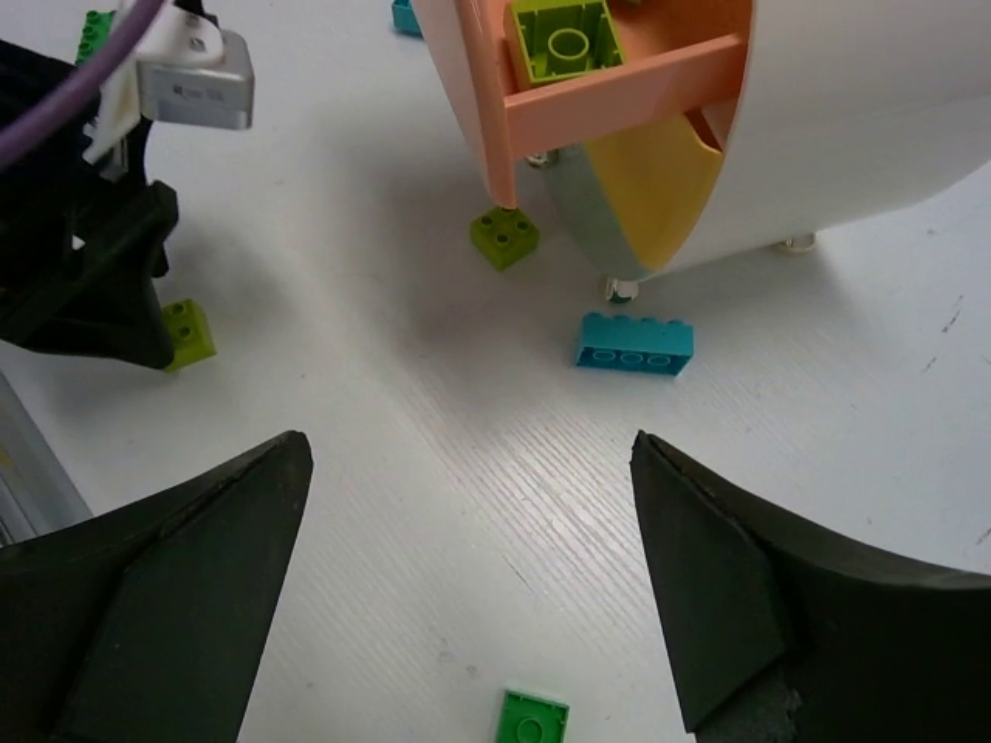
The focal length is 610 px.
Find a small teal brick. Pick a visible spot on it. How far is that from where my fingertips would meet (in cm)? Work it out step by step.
Where the fingertips would meet: at (470, 448), depth ≈ 14.9 cm
Small teal brick: at (624, 344), depth ≈ 34.0 cm
Ahead = object depth - fingertip depth = 34.0 - 14.9 = 19.1 cm
Right of the fingertips ≈ 7.8 cm
Down from the fingertips ≈ -3.7 cm
Straight-line distance = √(ahead² + right² + down²) = √(19.1² + 7.8² + (-3.7)²) = 21.0 cm
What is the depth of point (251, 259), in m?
0.39
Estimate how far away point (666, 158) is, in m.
0.23
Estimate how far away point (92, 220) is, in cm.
26.1
